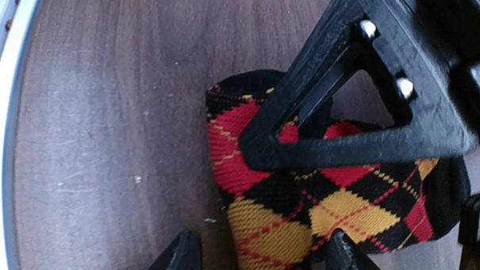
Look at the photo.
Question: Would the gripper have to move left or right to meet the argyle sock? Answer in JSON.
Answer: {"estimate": "right"}

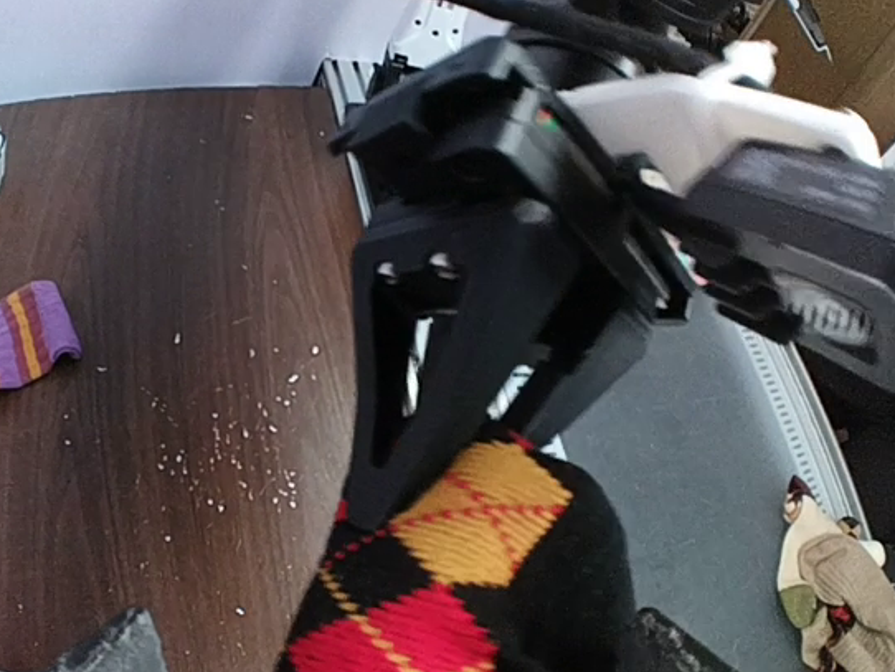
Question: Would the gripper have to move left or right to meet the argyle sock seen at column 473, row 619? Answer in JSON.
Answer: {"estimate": "right"}

